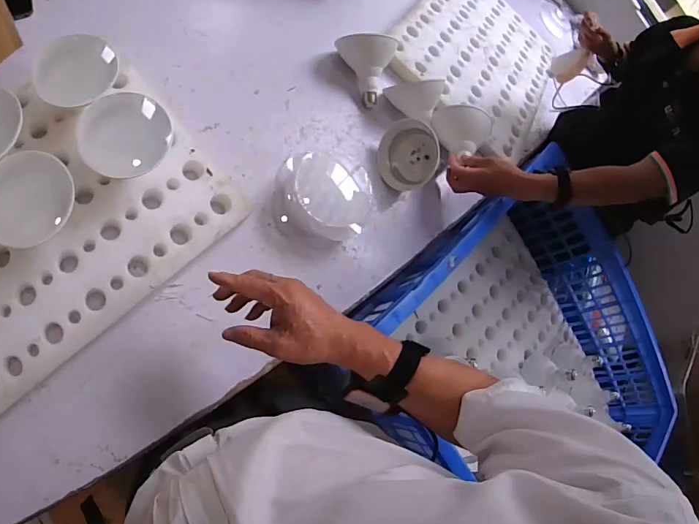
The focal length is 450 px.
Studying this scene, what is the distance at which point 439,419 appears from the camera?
1.326 ft

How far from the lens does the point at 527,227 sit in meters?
1.032

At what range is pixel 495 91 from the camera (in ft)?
2.969

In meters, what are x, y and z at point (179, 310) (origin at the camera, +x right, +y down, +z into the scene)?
(-0.220, 0.067, 0.557)

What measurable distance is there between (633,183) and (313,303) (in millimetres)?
596

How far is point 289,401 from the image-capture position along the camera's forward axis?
543 mm

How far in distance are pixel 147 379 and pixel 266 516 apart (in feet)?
1.089

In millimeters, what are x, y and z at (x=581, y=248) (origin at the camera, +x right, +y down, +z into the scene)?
(545, -21, 950)

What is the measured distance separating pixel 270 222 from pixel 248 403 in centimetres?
25.9

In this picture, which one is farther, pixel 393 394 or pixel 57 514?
pixel 57 514

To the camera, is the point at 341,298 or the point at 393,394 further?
the point at 341,298

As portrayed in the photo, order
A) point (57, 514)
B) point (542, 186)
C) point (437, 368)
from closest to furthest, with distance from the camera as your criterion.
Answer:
point (437, 368), point (542, 186), point (57, 514)

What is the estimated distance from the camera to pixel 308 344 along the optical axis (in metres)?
0.400

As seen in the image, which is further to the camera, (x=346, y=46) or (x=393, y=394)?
(x=346, y=46)

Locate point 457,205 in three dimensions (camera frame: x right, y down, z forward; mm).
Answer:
(202, -100, 814)

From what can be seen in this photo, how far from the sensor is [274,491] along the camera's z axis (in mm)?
287

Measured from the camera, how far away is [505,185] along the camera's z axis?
680 mm

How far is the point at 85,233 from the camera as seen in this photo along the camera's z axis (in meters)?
0.495

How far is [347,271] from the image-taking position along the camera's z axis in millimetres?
682

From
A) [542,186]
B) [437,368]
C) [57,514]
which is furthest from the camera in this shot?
[57,514]

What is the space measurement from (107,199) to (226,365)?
270mm

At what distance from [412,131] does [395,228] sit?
0.539 ft

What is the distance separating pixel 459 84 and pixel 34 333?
867 mm
